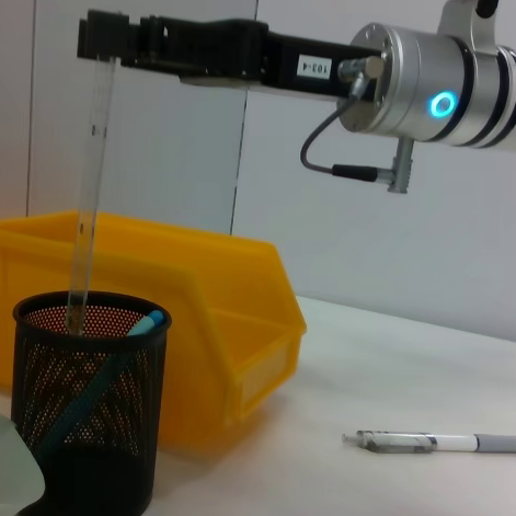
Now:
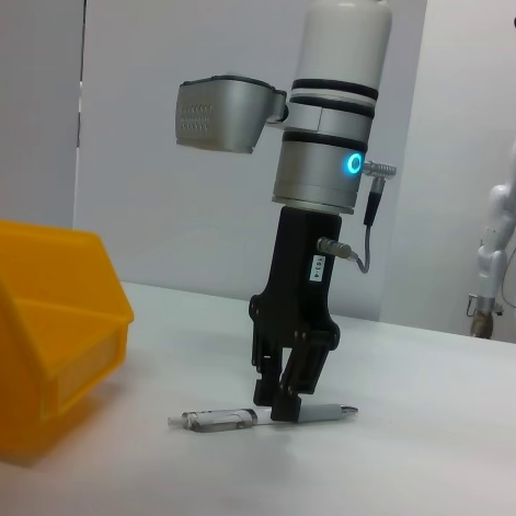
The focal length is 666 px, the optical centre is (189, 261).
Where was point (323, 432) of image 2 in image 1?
[511, 465]
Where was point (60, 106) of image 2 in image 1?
[230, 118]
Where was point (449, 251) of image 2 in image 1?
out of view
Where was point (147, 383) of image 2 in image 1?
[316, 397]
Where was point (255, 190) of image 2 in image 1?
[427, 204]
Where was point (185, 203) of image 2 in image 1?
[350, 215]
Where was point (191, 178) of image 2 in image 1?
[357, 190]
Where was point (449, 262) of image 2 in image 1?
out of view
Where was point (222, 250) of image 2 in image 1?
[387, 265]
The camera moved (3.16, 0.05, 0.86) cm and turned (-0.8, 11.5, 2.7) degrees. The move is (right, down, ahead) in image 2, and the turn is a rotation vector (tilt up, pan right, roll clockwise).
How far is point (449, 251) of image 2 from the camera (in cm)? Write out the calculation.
Match in image 1: out of view, so can't triangulate
Estimated depth ≈ 235.5 cm
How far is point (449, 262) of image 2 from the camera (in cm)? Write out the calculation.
Match in image 1: out of view, so can't triangulate
Estimated depth ≈ 236.0 cm
